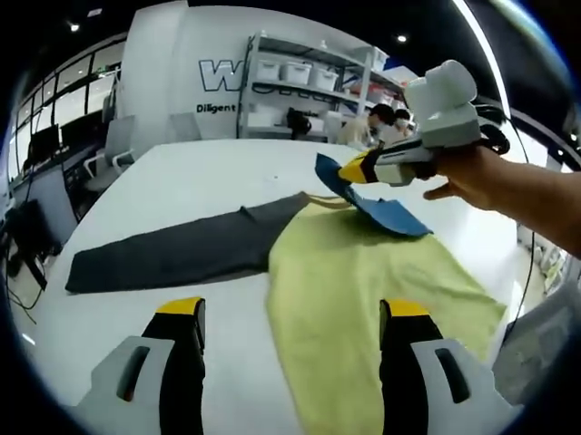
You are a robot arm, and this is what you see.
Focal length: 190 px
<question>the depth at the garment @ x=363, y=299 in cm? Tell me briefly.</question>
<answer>It's 19.1 centimetres away.</answer>
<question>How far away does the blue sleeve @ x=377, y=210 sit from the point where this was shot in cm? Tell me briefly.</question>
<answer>Somewhere near 38.4 centimetres.</answer>
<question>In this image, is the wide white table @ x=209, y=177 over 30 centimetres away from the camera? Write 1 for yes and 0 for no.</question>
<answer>1</answer>
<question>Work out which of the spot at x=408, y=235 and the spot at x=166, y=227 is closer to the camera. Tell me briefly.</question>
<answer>The spot at x=166, y=227 is nearer the lens.</answer>
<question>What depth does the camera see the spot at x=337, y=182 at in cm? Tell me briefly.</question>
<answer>26.3 centimetres from the camera.</answer>
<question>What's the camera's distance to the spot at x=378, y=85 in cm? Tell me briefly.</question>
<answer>The spot at x=378, y=85 sits about 270.3 centimetres away.</answer>
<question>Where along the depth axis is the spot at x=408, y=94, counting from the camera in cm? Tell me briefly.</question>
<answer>Looks like 12.0 centimetres.</answer>
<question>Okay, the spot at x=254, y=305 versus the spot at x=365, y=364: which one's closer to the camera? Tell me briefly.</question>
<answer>The spot at x=365, y=364, it seems.</answer>
